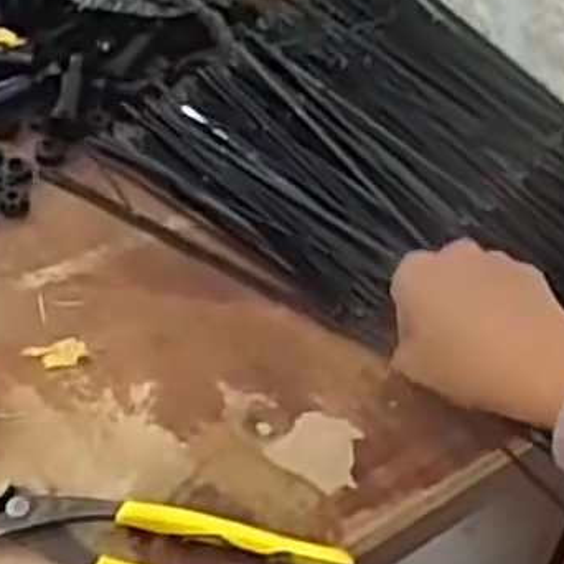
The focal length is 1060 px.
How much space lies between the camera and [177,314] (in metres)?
0.593

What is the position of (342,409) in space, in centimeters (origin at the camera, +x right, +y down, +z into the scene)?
(3.1, 6.6, 54.8)

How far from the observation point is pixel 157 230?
638 mm

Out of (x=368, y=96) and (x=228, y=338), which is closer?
(x=228, y=338)

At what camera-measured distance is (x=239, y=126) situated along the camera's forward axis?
67.7 cm

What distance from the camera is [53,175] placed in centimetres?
66.5

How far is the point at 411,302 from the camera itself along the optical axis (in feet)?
1.657

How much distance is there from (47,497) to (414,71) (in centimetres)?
35.4

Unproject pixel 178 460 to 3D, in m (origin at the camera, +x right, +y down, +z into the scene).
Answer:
(-0.051, 0.088, 0.522)

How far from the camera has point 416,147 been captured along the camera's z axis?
2.107 feet

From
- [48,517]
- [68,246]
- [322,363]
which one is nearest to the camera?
[48,517]

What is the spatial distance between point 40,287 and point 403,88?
25.4cm

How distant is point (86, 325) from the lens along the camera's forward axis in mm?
584

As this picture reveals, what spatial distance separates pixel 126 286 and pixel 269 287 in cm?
8.2

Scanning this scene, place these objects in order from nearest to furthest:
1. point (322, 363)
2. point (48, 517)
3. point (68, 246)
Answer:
point (48, 517) → point (322, 363) → point (68, 246)

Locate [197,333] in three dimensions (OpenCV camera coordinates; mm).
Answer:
(-46, 28, 582)

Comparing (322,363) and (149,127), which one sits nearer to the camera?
(322,363)

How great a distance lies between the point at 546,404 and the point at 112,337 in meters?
0.246

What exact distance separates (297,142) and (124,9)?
0.169 m

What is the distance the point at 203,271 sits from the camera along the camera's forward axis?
0.619 m

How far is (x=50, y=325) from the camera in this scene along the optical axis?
0.584 meters

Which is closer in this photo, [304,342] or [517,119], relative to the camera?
[304,342]

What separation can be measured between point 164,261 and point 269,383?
110 millimetres
